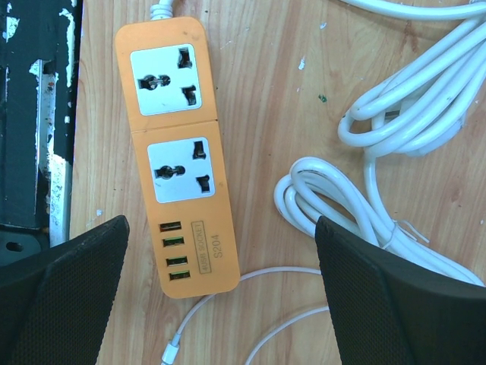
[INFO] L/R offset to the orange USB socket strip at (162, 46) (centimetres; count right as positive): -3.2
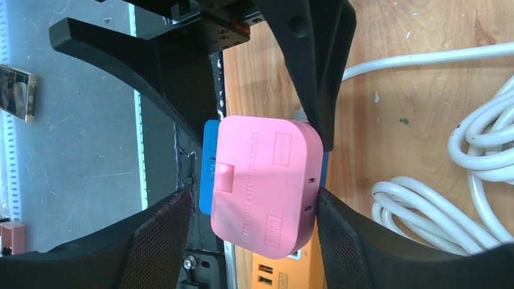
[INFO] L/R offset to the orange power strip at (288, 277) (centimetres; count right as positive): 2.4
